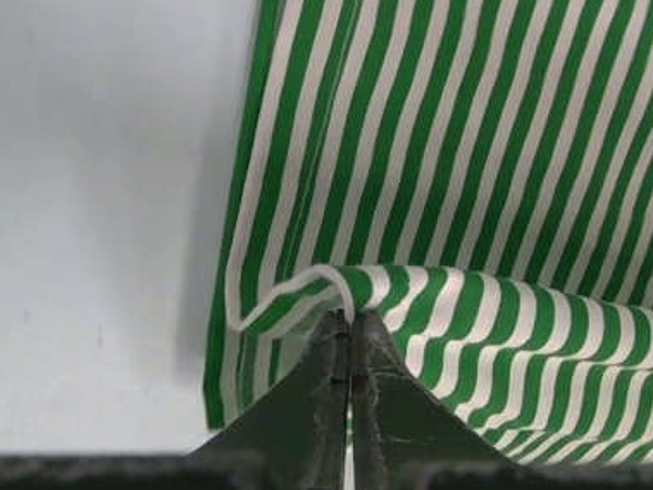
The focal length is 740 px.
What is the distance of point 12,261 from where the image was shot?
0.195m

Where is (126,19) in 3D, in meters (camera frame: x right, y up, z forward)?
(-0.048, 0.054, 0.180)

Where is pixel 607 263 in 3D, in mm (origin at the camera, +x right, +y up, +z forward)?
(87, -6, 226)

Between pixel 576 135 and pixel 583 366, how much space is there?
0.066 meters

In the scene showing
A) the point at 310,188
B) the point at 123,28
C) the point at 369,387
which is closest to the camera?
the point at 369,387

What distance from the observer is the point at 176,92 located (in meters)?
0.188

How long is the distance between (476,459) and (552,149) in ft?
0.488

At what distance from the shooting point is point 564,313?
185mm

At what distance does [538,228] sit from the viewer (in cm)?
21.7

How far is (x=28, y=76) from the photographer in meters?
0.181

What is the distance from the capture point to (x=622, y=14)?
201 millimetres

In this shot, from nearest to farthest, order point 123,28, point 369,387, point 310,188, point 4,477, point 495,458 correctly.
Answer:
point 4,477
point 495,458
point 369,387
point 123,28
point 310,188

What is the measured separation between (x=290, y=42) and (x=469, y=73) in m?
0.049

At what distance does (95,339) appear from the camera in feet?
0.679

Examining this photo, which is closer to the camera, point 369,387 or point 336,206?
point 369,387

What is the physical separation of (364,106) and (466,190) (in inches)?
1.50

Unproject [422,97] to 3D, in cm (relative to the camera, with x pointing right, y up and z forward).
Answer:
(2.6, 4.0, 19.9)

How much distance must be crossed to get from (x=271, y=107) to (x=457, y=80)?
0.051 meters

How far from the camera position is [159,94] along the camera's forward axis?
18.8 cm

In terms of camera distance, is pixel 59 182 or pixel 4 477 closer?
pixel 4 477

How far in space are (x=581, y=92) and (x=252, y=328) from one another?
113 mm

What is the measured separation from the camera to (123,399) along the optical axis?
0.706ft

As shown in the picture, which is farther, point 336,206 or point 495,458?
point 336,206
